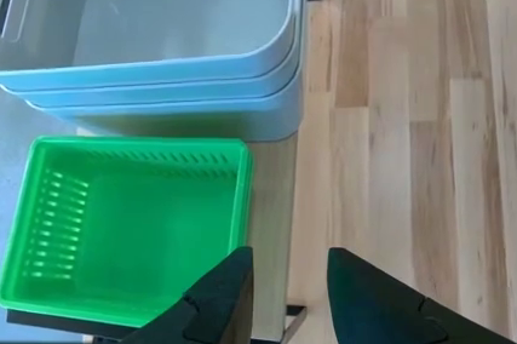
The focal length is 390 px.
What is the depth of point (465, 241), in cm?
39.7
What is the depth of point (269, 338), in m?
0.27
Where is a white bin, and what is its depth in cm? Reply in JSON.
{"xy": [102, 32], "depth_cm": 31.2}
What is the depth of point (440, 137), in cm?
42.8
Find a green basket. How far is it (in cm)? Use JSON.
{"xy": [131, 219], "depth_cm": 31.1}
